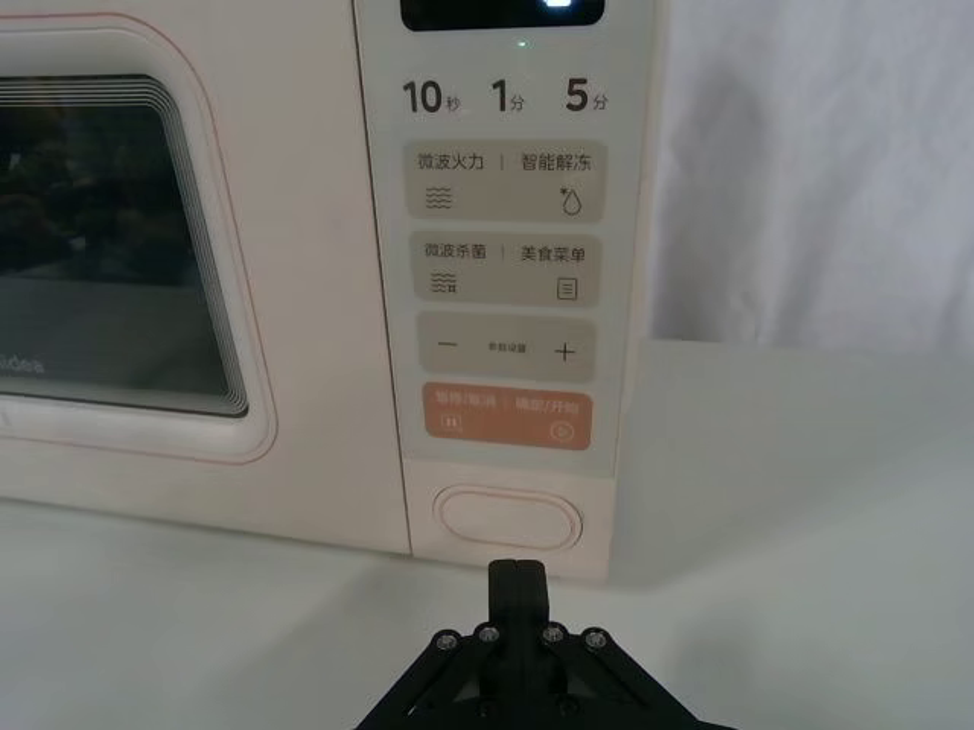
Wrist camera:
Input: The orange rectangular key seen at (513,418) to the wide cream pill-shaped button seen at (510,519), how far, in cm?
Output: Just about 4.6 cm.
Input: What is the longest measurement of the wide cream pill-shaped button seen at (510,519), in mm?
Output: It measures roughly 57 mm.
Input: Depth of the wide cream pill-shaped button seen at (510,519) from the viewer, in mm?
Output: 232 mm.
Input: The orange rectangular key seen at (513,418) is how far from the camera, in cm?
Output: 21.0 cm, roughly.
